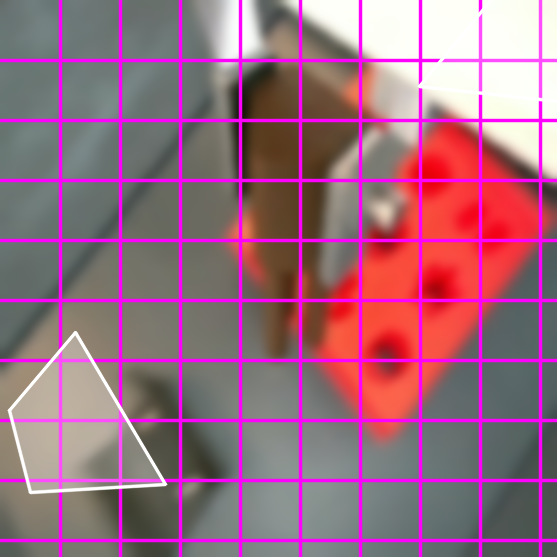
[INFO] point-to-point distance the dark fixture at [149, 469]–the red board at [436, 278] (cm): 35
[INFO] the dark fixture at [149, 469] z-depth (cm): 43
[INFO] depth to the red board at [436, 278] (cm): 39
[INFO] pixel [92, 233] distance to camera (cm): 50
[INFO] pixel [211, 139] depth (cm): 52
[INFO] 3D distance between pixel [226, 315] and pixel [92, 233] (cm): 20
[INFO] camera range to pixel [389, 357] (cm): 40
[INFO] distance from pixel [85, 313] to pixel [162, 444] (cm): 17
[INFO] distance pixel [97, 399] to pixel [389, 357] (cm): 34
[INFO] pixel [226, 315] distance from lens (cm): 46
